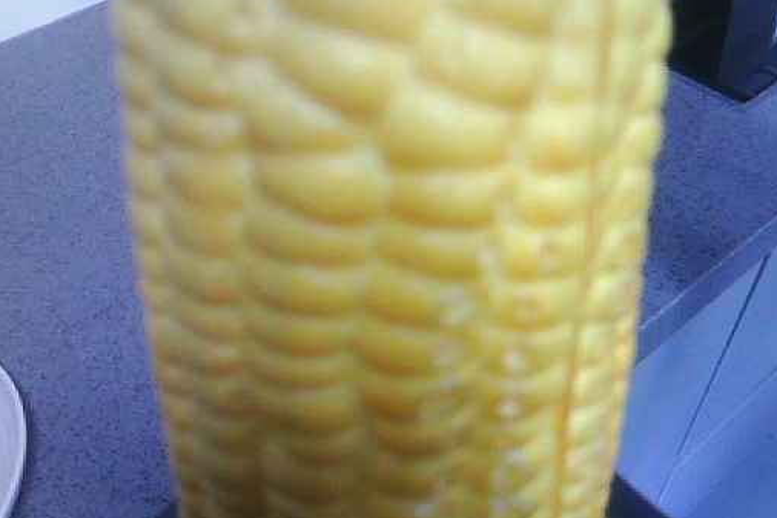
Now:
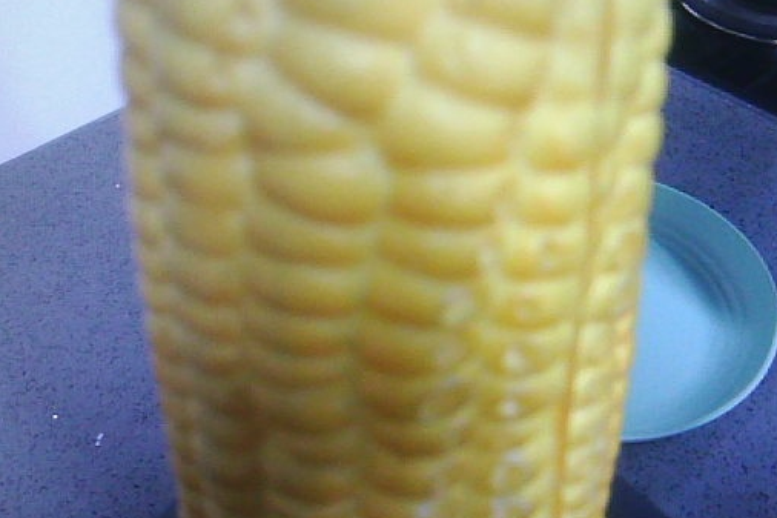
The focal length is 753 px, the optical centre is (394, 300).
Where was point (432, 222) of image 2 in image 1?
moved
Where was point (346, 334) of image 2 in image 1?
moved
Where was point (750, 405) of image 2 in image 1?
hidden
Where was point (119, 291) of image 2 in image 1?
[59, 219]
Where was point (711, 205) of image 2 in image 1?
hidden
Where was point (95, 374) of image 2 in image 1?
[34, 286]
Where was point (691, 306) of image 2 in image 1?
hidden
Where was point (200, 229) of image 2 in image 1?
moved
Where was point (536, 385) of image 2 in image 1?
moved
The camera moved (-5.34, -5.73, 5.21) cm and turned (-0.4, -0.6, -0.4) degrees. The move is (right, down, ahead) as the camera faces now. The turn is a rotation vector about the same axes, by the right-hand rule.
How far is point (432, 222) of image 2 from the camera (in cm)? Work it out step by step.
Same point in image 1: it moved, so can't triangulate
Depth ≈ 5.9 cm
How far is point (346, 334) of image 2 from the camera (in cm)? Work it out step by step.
Same point in image 1: it moved, so can't triangulate
Depth ≈ 6.3 cm
